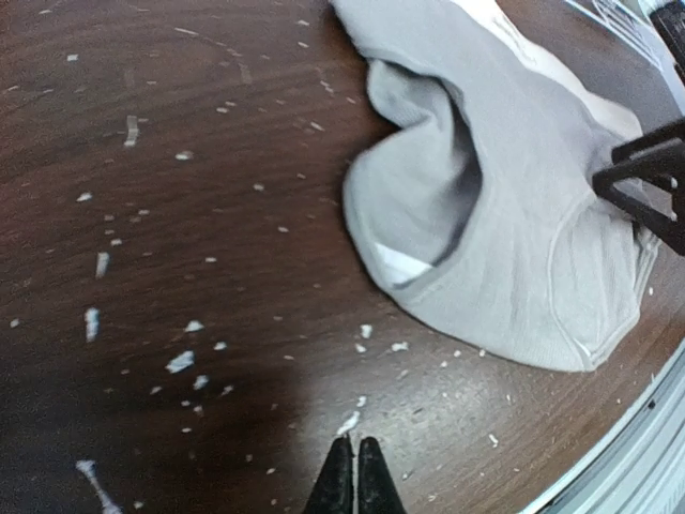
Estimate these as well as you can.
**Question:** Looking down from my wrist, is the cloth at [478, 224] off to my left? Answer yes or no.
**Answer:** No

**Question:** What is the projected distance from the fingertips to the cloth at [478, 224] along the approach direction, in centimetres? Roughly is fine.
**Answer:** 9

